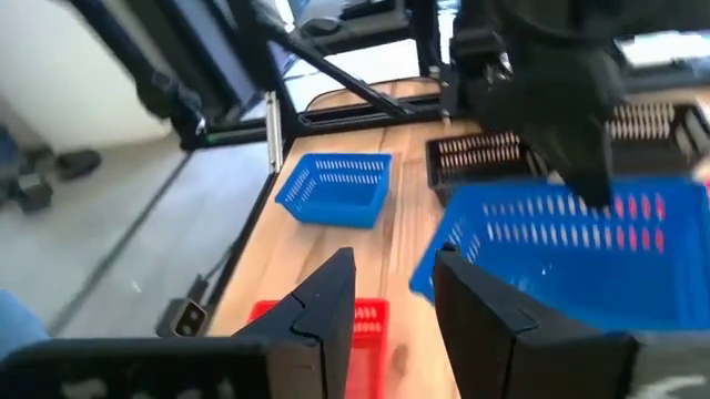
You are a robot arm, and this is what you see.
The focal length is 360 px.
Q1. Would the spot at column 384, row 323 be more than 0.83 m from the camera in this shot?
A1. nope

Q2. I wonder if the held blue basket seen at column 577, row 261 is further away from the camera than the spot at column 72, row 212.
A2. nope

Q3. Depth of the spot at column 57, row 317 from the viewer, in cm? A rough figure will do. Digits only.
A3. 186

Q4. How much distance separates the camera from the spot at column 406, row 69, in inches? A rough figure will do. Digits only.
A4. 34

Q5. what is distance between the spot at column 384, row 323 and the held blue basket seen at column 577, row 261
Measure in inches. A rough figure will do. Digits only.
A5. 9

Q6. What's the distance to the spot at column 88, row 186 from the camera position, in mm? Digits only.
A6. 2861

